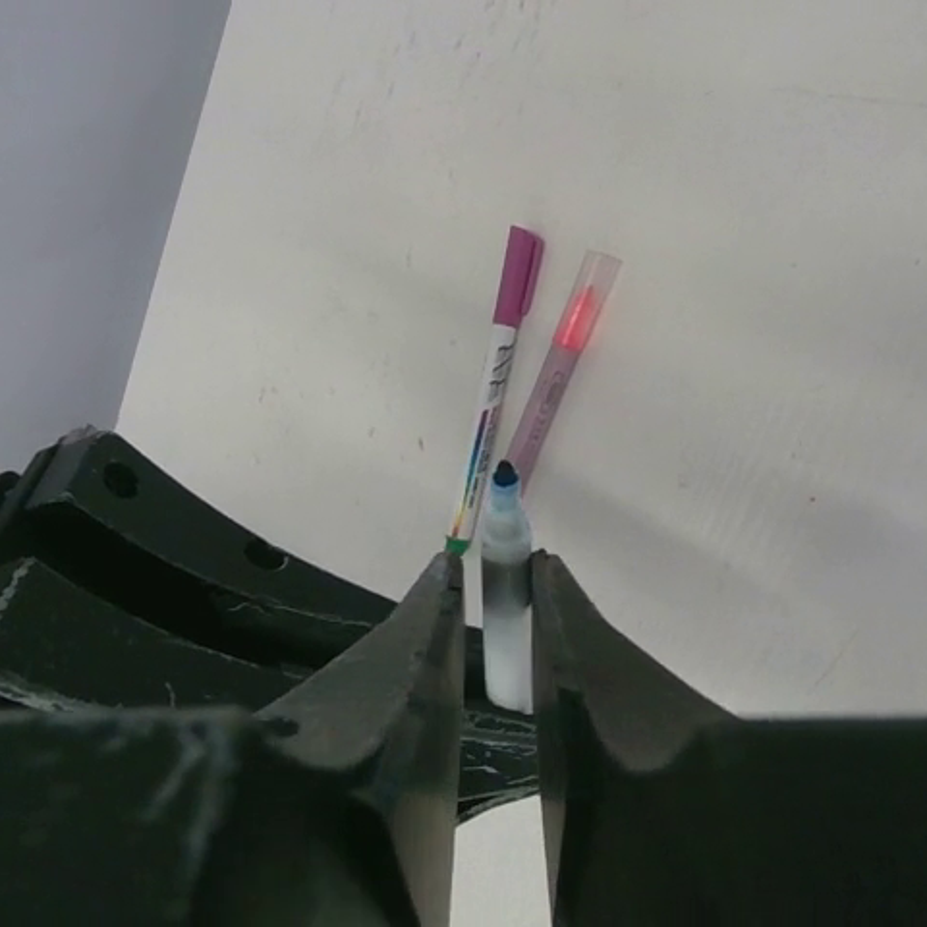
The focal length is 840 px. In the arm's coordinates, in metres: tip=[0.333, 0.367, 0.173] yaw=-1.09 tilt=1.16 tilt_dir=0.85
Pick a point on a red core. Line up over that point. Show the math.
Red core: pixel (561, 377)
Spot straight below the gripper: (814, 578)
Error right in the picture: about -0.093 m
Error up in the picture: about 0.080 m
Picture right, in the arm's axes = (cos(yaw), sin(yaw)) = (cos(-1.09), sin(-1.09)) = (0.462, -0.887)
Picture up, in the arm's axes = (-sin(yaw), cos(yaw)) = (0.887, 0.462)
Move = error right * picture right + error up * picture up = -0.093 * (0.462, -0.887) + 0.080 * (0.887, 0.462) = (0.028, 0.119) m
Target = tip + move = (0.333, 0.367) + (0.028, 0.119) = (0.361, 0.486) m
Distance to move = sqrt(0.028^2 + 0.119^2) = 0.122 m
Lined up already (within 0.02 m)? 0.122 >= 0.02, so no
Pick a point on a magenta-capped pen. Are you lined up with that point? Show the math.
Magenta-capped pen: pixel (501, 385)
Spot straight below the gripper: (814, 578)
Error right in the picture: about -0.125 m
Error up in the picture: about 0.082 m
Picture right, in the arm's axes = (cos(yaw), sin(yaw)) = (cos(-1.09), sin(-1.09)) = (0.462, -0.887)
Picture up, in the arm's axes = (-sin(yaw), cos(yaw)) = (0.887, 0.462)
Move = error right * picture right + error up * picture up = -0.125 * (0.462, -0.887) + 0.082 * (0.887, 0.462) = (0.015, 0.149) m
Target = tip + move = (0.333, 0.367) + (0.015, 0.149) = (0.348, 0.516) m
Distance to move = sqrt(0.015^2 + 0.149^2) = 0.150 m
Lined up (within 0.02 m)? 0.150 >= 0.02, so no
